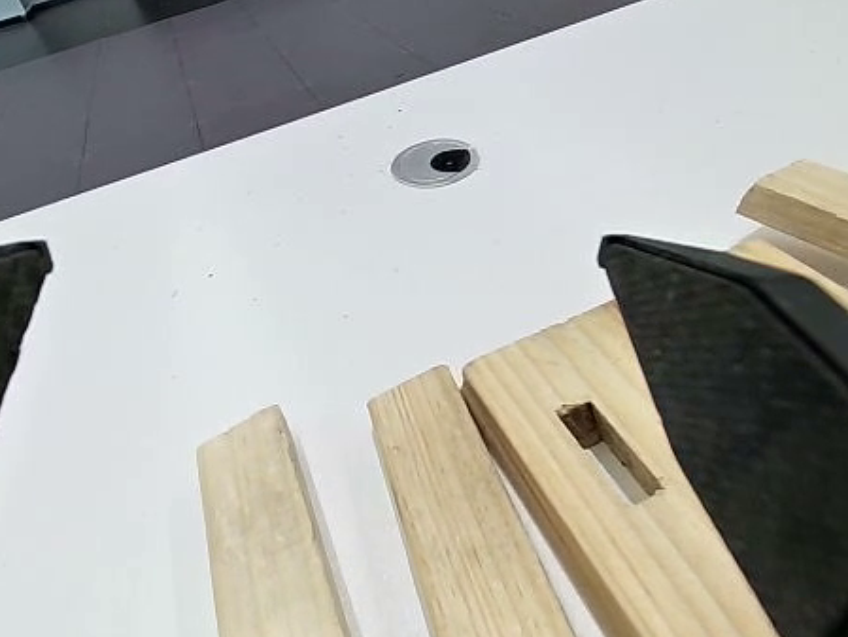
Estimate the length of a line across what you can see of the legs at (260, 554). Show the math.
True size ≈ 4.2 cm
Endpoints: (210, 568), (323, 538)
Size in pixels = sqrt((323 - 210)^2 + (568 - 538)^2) = 117 px
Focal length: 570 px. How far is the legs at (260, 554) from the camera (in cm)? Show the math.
Depth = focal length * true size / size in pixels = 570 * 4.2 / 117 = 20.5 cm
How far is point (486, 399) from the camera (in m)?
0.222
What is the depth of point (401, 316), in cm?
30.3
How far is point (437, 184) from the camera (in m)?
0.399
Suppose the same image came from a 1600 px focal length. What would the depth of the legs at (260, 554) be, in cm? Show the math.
Depth = focal length * true size / size in pixels = 1600 * 4.2 / 117 = 57.4 cm
